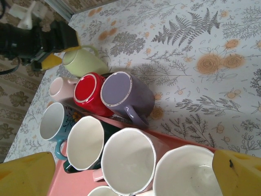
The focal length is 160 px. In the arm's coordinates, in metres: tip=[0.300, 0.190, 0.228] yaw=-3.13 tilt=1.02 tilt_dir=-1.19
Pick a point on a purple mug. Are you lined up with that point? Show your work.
Purple mug: pixel (122, 92)
Spot straight below the gripper: (198, 170)
Gap right in the image ≈ -0.090 m
Gap up in the image ≈ 0.132 m
Image right, in the arm's axes = (cos(yaw), sin(yaw)) = (cos(-3.13), sin(-3.13)) = (-1.000, -0.012)
Image up, in the arm's axes = (-sin(yaw), cos(yaw)) = (0.012, -1.000)
Move = gap right * image right + gap up * image up = -0.090 * (-1.000, -0.012) + 0.132 * (0.012, -1.000) = (0.092, -0.131) m
New position = tip + move = (0.300, 0.190) + (0.092, -0.131) = (0.392, 0.059) m
Length of the move = sqrt(0.092^2 + (-0.131)^2) = 0.160 m
Lined up (within 0.02 m)? 0.160 >= 0.02, so no
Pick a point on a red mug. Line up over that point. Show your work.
Red mug: pixel (87, 92)
Spot straight below the gripper: (198, 170)
Gap right in the image ≈ -0.181 m
Gap up in the image ≈ 0.160 m
Image right, in the arm's axes = (cos(yaw), sin(yaw)) = (cos(-3.13), sin(-3.13)) = (-1.000, -0.012)
Image up, in the arm's axes = (-sin(yaw), cos(yaw)) = (0.012, -1.000)
Move = gap right * image right + gap up * image up = -0.181 * (-1.000, -0.012) + 0.160 * (0.012, -1.000) = (0.183, -0.158) m
New position = tip + move = (0.300, 0.190) + (0.183, -0.158) = (0.483, 0.032) m
Length of the move = sqrt(0.183^2 + (-0.158)^2) = 0.242 m
Lined up to begin with (within 0.02 m)? 0.242 >= 0.02, so no
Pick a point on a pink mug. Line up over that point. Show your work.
Pink mug: pixel (59, 87)
Spot straight below the gripper: (198, 170)
Gap right in the image ≈ -0.257 m
Gap up in the image ≈ 0.186 m
Image right, in the arm's axes = (cos(yaw), sin(yaw)) = (cos(-3.13), sin(-3.13)) = (-1.000, -0.012)
Image up, in the arm's axes = (-sin(yaw), cos(yaw)) = (0.012, -1.000)
Move = gap right * image right + gap up * image up = -0.257 * (-1.000, -0.012) + 0.186 * (0.012, -1.000) = (0.259, -0.183) m
New position = tip + move = (0.300, 0.190) + (0.259, -0.183) = (0.559, 0.007) m
Length of the move = sqrt(0.259^2 + (-0.183)^2) = 0.317 m
Lined up to begin with (within 0.02 m)? 0.317 >= 0.02, so no
